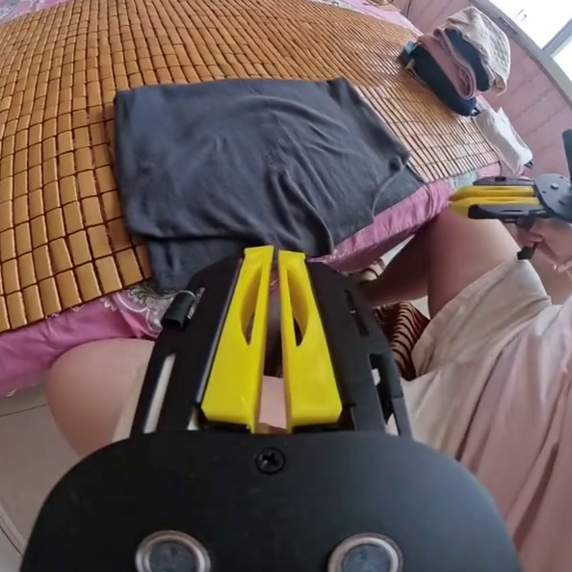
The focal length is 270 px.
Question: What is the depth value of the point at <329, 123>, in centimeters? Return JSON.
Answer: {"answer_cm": 47.4}

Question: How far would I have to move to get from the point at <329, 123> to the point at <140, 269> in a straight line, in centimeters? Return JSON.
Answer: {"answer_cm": 44.1}

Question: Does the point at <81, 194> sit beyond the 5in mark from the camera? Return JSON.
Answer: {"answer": true}

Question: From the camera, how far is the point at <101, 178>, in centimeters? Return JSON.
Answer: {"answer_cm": 30.0}

